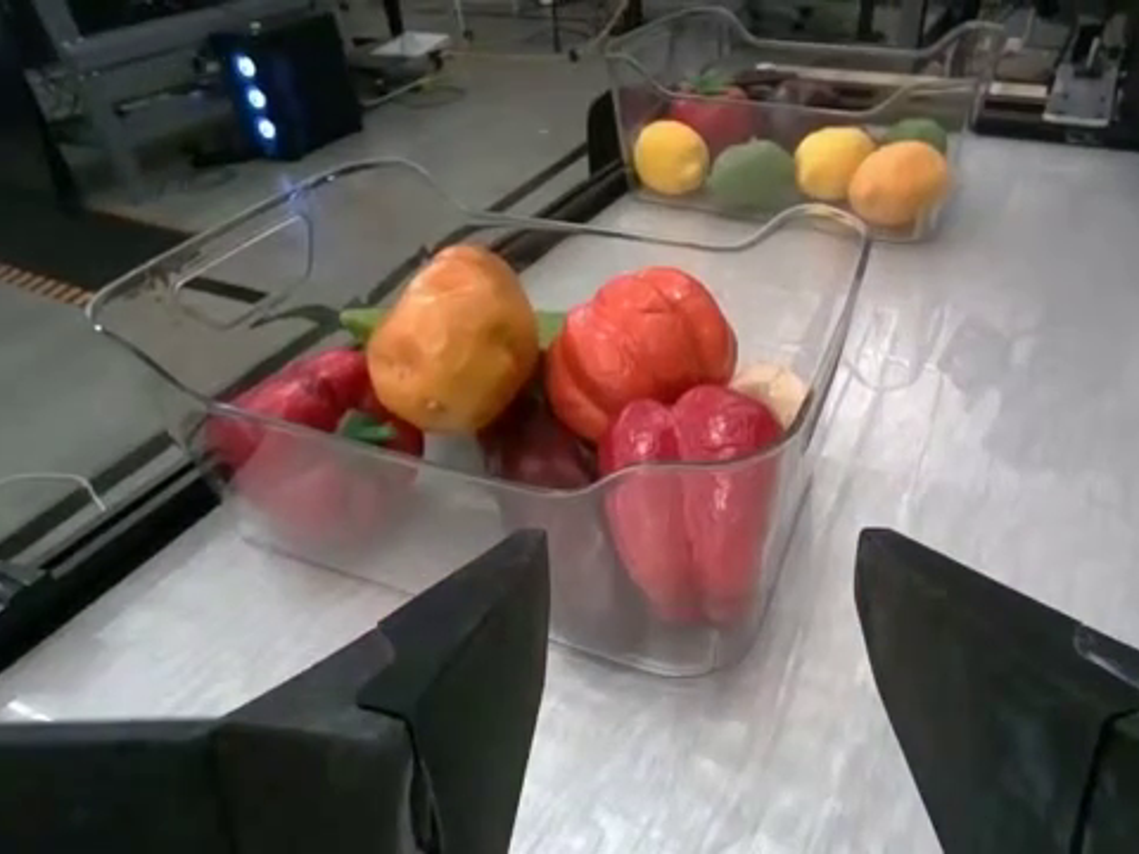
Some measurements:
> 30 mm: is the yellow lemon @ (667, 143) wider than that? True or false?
true
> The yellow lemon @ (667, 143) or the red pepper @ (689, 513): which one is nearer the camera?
red pepper
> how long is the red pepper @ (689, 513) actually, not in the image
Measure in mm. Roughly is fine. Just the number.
81
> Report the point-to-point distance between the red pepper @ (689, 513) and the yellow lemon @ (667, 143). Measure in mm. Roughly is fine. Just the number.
398
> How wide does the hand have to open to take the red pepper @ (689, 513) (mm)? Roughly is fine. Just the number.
52
